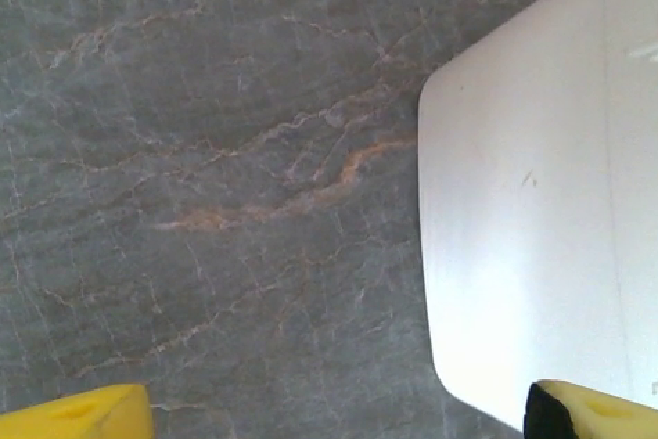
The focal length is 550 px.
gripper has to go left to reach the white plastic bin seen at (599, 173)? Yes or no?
no
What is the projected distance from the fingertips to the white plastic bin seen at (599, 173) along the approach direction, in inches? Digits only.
4.0
